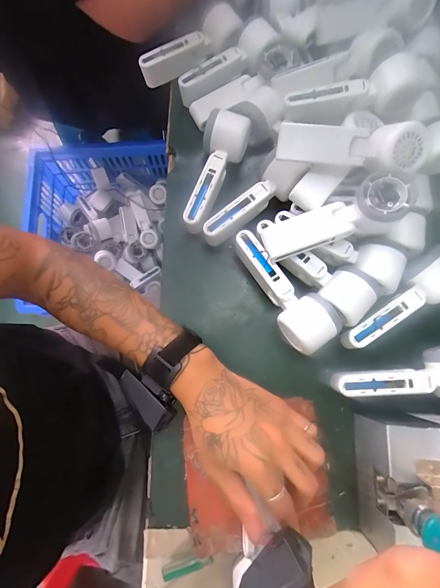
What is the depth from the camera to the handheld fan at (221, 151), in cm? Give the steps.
Opposite edges: (232, 111), (200, 232)
True span across the view ≈ 16.2 cm
Span in the image = sqrt((232 - 200)^2 + (232 - 111)^2) = 125 px
Focal length ≈ 290 px
Distance from the camera = focal length * true span / span in the image = 290 * 16.2 / 125 = 37.6 cm
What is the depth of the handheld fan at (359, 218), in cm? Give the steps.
Opposite edges: (271, 260), (415, 184)
True span across the view ≈ 19.2 cm
Span in the image = sqrt((415 - 271)^2 + (260 - 184)^2) = 163 px
Distance from the camera = focal length * true span / span in the image = 290 * 19.2 / 163 = 34.2 cm
